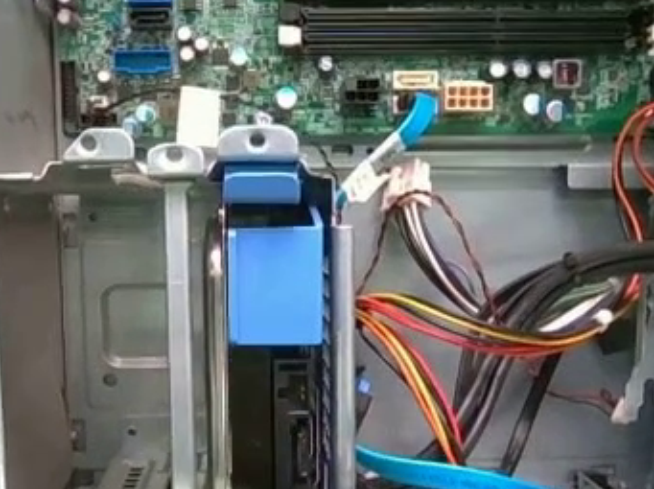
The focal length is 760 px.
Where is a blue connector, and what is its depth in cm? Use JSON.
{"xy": [144, 60], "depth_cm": 29.4}
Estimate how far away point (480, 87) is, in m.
0.289
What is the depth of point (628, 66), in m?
0.301
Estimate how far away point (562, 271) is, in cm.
26.8
